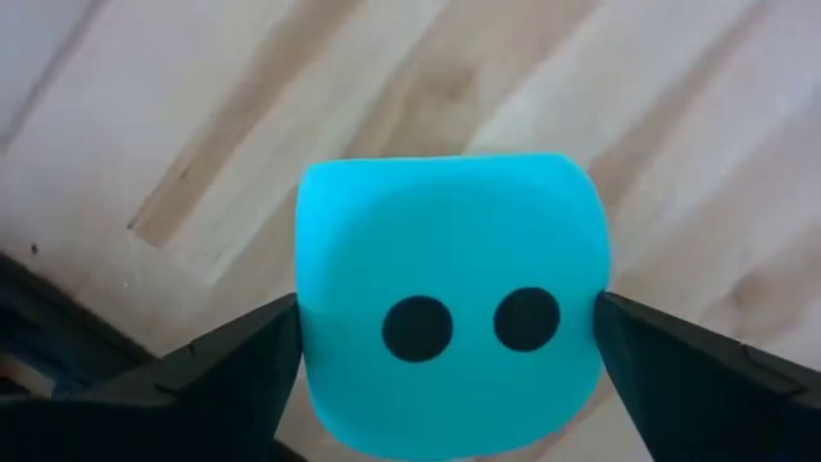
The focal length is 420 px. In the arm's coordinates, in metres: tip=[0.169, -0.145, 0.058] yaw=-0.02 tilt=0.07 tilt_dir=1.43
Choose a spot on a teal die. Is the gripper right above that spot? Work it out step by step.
Teal die: at (448, 320)
Spot straight below the gripper: (452, 306)
Offset right in the image ≈ -0.002 m
Offset up in the image ≈ 0.003 m
Image right, in the arm's axes = (cos(yaw), sin(yaw)) = (cos(-0.02), sin(-0.02)) = (1.000, -0.020)
Image up, in the arm's axes = (-sin(yaw), cos(yaw)) = (0.020, 1.000)
Move = offset right × image right + offset up × image up = -0.002 × (1.000, -0.020) + 0.003 × (0.020, 1.000) = (-0.002, 0.003) m
Target = tip + move = (0.169, -0.145) + (-0.002, 0.003) = (0.167, -0.142) m
Length of the move = √((-0.002)² + 0.003²) = 0.004 m
Lined up (within 0.02 m)? 0.004 < 0.02, so yes
